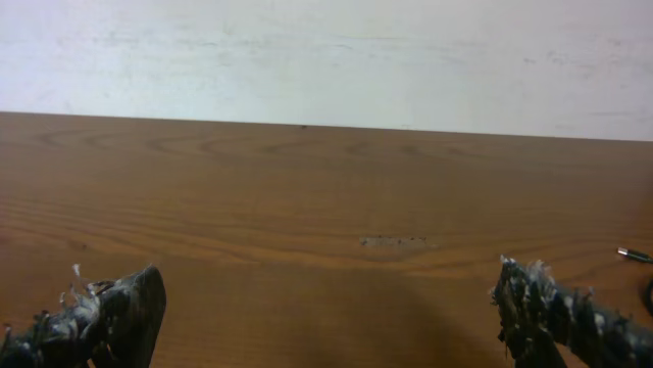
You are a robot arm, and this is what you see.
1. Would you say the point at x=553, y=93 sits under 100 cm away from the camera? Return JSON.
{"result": true}
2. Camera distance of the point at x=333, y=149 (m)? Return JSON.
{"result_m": 0.53}
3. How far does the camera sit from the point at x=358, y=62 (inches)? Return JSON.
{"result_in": 21}
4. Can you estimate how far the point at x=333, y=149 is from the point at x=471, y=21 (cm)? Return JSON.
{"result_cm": 29}
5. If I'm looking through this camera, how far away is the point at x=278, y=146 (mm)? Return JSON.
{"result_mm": 536}
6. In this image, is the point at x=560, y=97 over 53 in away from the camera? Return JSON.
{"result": false}
